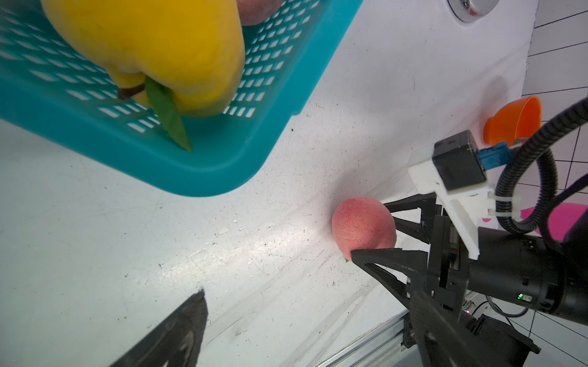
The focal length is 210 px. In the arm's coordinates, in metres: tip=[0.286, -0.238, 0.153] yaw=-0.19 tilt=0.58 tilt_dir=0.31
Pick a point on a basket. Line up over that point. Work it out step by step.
Basket: at (58, 93)
Where the gripper would land: (237, 213)
Gap right in the image ~ -0.079 m
Gap up in the image ~ 0.085 m
Image right, in the arm's axes = (cos(yaw), sin(yaw)) = (cos(-0.19), sin(-0.19)) = (0.982, -0.189)
Image up, in the arm's axes = (-sin(yaw), cos(yaw)) = (0.189, 0.982)
Move = gap right * image right + gap up * image up = -0.079 * (0.982, -0.189) + 0.085 * (0.189, 0.982) = (-0.062, 0.098) m
Goal = tip + move = (0.286, -0.238) + (-0.062, 0.098) = (0.224, -0.140) m
Length of the move = sqrt((-0.062)**2 + 0.098**2) = 0.116 m
Lined up to begin with (within 0.02 m)? 0.116 >= 0.02, so no
